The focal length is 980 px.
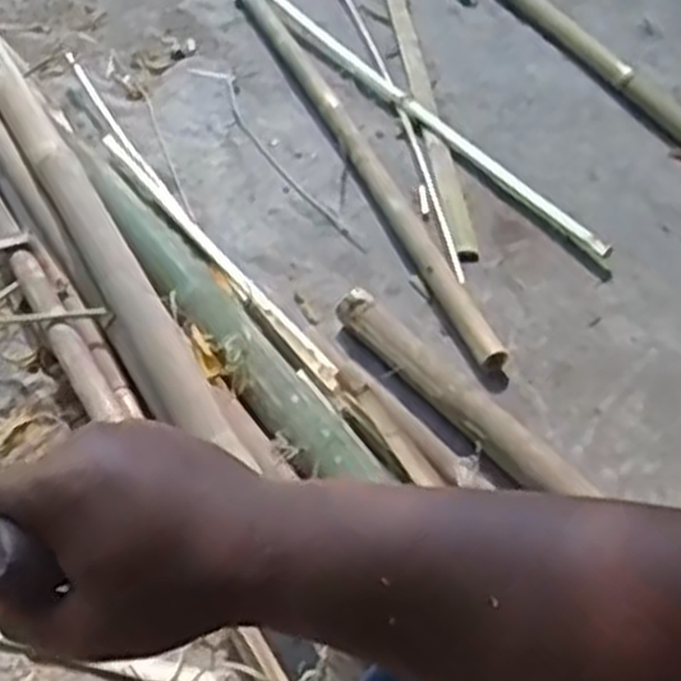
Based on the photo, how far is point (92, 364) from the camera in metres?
1.048

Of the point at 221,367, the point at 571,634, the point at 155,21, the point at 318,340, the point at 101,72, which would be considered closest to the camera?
the point at 571,634

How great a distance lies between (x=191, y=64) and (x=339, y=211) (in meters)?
0.468

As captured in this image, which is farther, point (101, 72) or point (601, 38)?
point (601, 38)

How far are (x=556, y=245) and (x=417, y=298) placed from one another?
25.8 cm

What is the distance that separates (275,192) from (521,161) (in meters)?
0.401

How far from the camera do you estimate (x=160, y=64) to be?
163.6 cm

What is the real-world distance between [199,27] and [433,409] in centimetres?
98.0

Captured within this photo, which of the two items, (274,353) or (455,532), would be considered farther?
(274,353)

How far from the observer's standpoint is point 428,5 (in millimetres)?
1885

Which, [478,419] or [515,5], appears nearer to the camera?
[478,419]

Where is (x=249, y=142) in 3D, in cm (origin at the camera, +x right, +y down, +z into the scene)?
(-13.7, -29.8, 146.0)

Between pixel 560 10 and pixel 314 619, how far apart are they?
1.797 m

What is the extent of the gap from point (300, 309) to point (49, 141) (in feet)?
1.280

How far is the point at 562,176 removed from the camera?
4.939ft

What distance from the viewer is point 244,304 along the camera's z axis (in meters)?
1.178

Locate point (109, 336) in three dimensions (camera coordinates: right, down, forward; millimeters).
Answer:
(-258, -4, 1090)

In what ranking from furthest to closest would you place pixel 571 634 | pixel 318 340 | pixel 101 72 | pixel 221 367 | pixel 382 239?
1. pixel 101 72
2. pixel 382 239
3. pixel 318 340
4. pixel 221 367
5. pixel 571 634

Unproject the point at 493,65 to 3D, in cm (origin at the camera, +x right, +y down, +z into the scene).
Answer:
(27.5, -49.2, 173.8)

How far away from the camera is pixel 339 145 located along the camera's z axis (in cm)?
143.7

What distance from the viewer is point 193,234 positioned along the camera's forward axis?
4.178ft

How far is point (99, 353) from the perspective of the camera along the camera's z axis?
3.523 feet

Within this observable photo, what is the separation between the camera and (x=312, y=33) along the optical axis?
1638 millimetres
